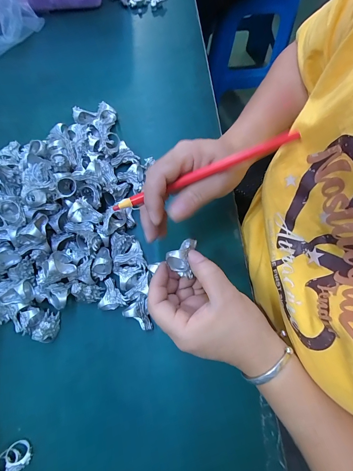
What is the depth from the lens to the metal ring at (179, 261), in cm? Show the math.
Edge pixels: (188, 238), (188, 279)
Real span parallel to the image plane ≈ 3.8 cm
Span in pixels = 279 − 238 = 41 px
Focal length ≈ 240 px
Depth = focal length × real span ÷ span in pixels = 240 × 3.8 ÷ 41 = 22.2 cm
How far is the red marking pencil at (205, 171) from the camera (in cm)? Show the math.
Edge pixels: (114, 210), (300, 133)
Real span parallel to the image plane ≈ 17.5 cm
Span in pixels = √((300 − 114)² + (210 − 133)²) = 201 px
Depth = focal length × real span ÷ span in pixels = 240 × 17.5 ÷ 201 = 20.9 cm
